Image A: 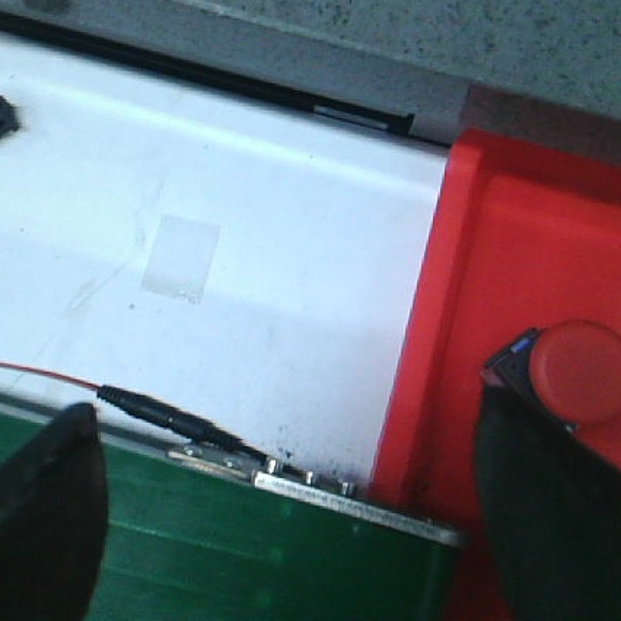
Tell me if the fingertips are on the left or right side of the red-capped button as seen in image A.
left

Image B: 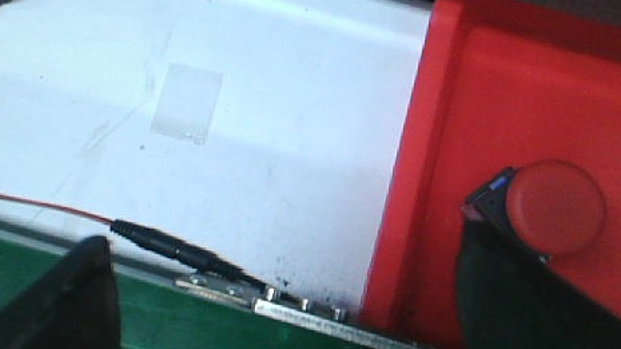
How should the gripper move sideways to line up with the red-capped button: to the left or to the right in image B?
right

